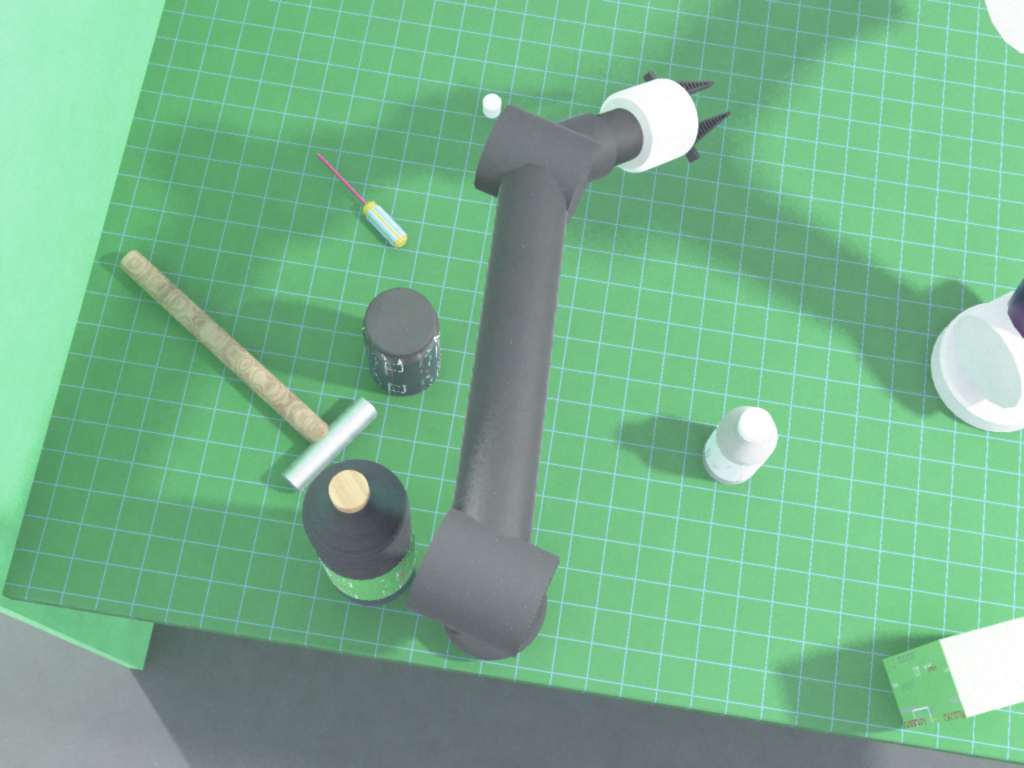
the box located at (x=960, y=675) depth (meters): 1.14
the hammer located at (x=257, y=377) to the box located at (x=960, y=675) dist (meters): 0.72
the bottle located at (x=739, y=445) z distance from camera (meters): 1.26
depth offset the surface at (x=389, y=760) relative to the surface at (x=988, y=201) (meters): 0.39
Euclidean distance the surface at (x=988, y=201) to the bottle located at (x=739, y=445) (meters): 0.45
